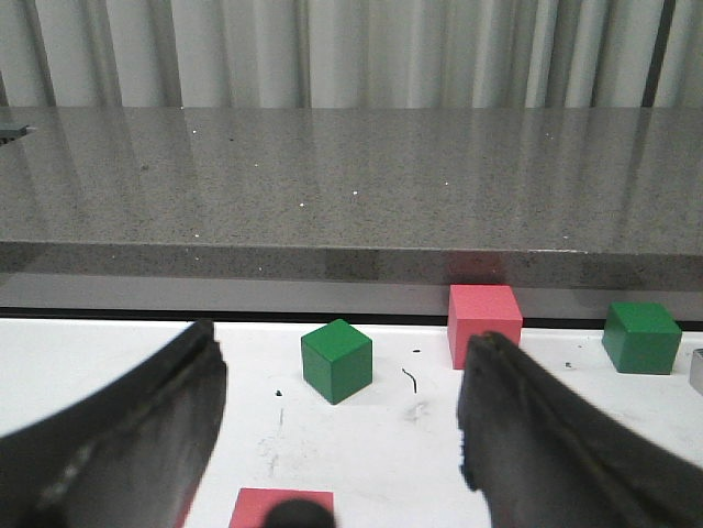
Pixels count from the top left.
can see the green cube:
Yes.
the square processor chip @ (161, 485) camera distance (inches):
Not visible.
